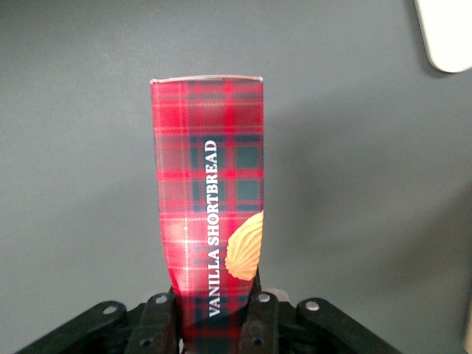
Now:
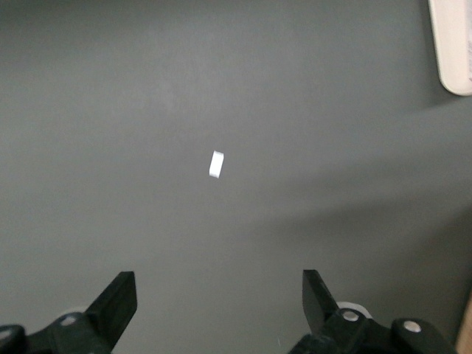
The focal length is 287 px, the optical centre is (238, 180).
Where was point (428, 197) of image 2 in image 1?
[426, 177]
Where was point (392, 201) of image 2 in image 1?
[391, 187]
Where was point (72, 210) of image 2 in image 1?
[47, 257]
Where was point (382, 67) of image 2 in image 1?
[366, 49]
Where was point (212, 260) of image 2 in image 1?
hidden
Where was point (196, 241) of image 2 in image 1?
hidden
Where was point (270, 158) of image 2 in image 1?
hidden
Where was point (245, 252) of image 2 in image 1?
hidden
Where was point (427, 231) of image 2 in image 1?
[428, 211]
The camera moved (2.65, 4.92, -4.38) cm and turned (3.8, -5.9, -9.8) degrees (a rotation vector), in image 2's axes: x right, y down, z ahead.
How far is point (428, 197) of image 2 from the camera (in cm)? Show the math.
Same point in image 1: (426, 177)
Lens distortion: small
With the camera's turn undone = (426, 177) rotated by (-3.8, 5.9, 9.8) degrees = (468, 234)
Disparity in x = 468 - 428 = 40 px
Pixels from centre = 468 - 238 = 230 px
Depth = (focal length * move right - pixels from centre * move ahead) / disparity = (287 * 2.65 - 230 * (-4.38)) / 40 = (760.55 - (-1007.4)) / 40 = 1767.95 / 40 = 44.2 cm
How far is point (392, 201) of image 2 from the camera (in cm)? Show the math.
Same point in image 1: (391, 187)
Lens distortion: small
With the camera's turn undone = (391, 187) rotated by (-3.8, 5.9, 9.8) degrees = (427, 238)
Disparity in y = 238 - 201 = 37 px
Pixels from centre = 238 - 180 = 58 px
Depth = (focal length * move down - pixels from centre * move ahead) / disparity = (287 * 4.92 - 58 * (-4.38)) / 37 = (1412.04 - (-254.04)) / 37 = 1666.08 / 37 = 45.0 cm
